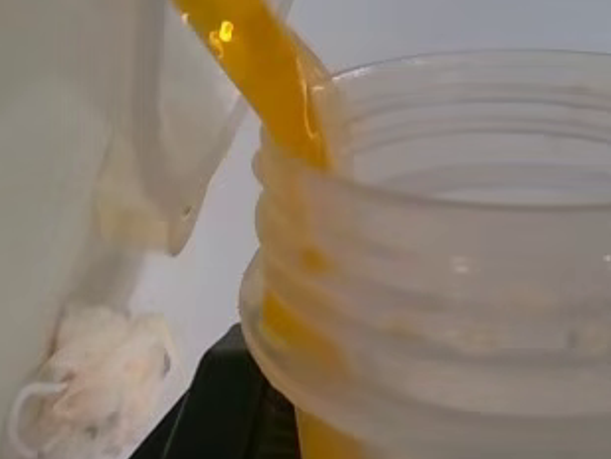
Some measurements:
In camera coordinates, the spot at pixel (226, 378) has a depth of 7.5cm.
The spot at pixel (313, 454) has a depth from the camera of 7.3cm.
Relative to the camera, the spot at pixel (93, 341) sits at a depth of 53.0cm.
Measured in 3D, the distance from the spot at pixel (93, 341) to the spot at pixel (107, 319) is 1.7cm.
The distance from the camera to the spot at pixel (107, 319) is 53.8cm.
